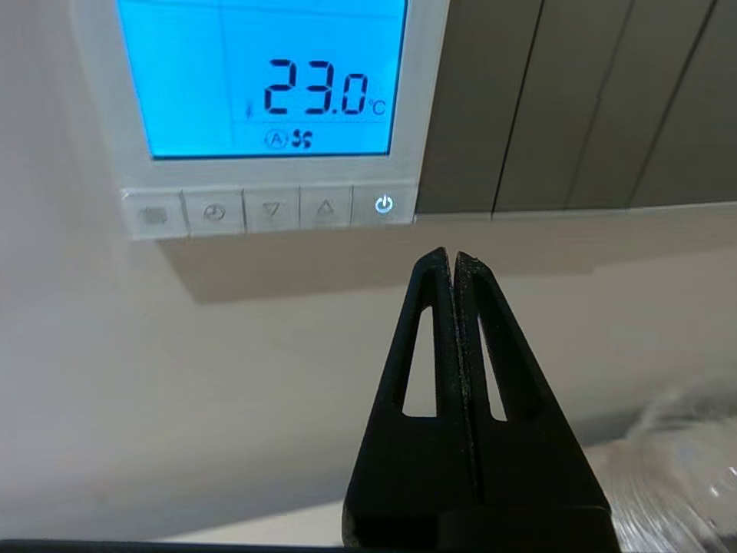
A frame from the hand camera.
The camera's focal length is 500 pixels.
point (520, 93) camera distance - 6.1 inches
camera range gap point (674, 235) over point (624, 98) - 3.0 inches
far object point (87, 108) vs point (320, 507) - point (320, 507)
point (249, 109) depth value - 5.5 inches
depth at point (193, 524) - 11.9 inches
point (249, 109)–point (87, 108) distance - 1.9 inches
